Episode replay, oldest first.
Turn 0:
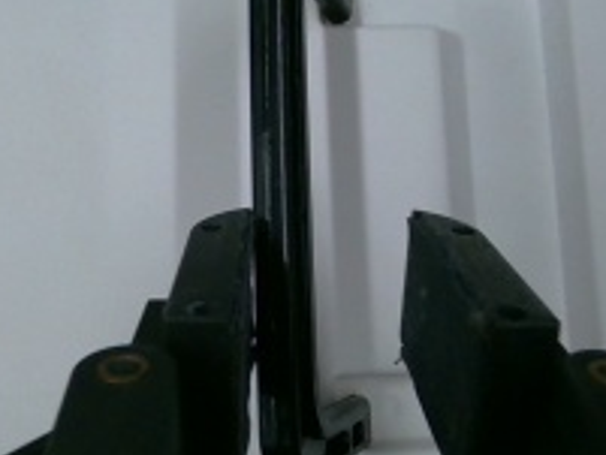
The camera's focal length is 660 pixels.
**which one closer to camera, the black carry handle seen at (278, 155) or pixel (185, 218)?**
The black carry handle seen at (278, 155)

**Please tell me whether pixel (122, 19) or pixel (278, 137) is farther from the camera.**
Pixel (122, 19)

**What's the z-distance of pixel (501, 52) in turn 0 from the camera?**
16.2 cm

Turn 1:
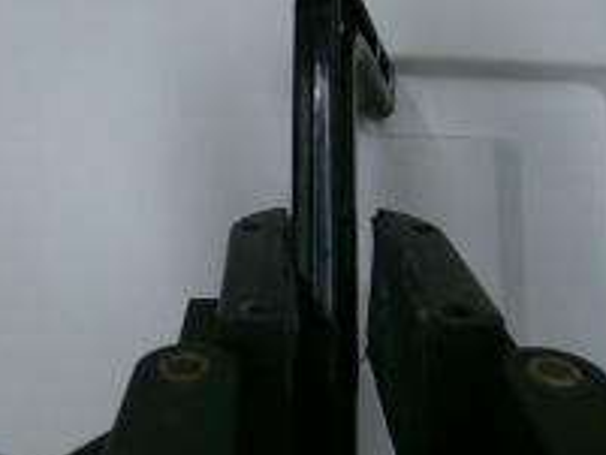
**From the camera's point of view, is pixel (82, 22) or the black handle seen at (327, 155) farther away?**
Pixel (82, 22)

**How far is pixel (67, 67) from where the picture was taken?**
12.7 cm

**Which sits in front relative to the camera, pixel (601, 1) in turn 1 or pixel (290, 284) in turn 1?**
Pixel (290, 284) in turn 1

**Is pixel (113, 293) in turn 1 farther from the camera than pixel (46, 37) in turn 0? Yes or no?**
No

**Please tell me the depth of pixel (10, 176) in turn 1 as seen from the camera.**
12.4 cm

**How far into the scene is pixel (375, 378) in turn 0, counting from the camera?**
14.2 cm

